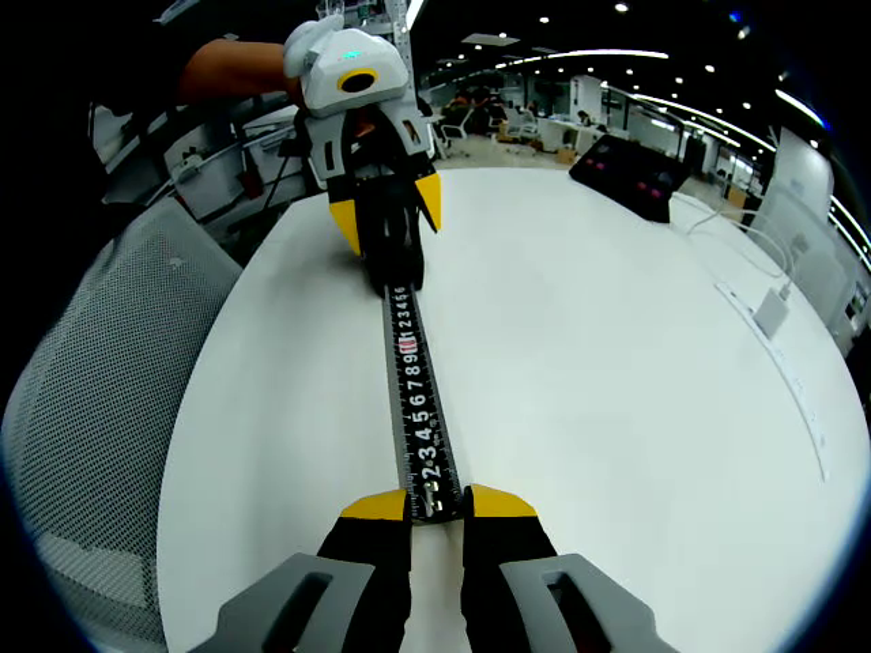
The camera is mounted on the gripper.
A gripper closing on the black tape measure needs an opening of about 25 millimeters.
